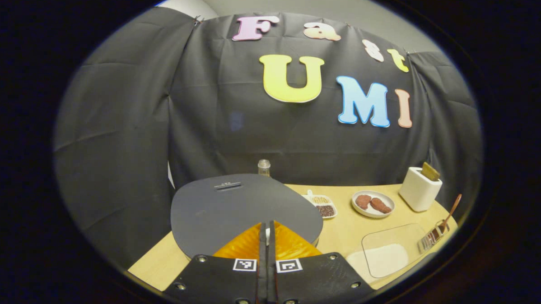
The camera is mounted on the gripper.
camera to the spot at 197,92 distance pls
0.682 m.
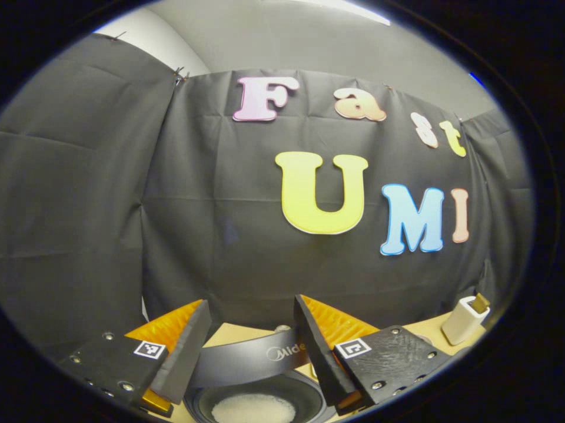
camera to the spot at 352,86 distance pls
0.747 m.
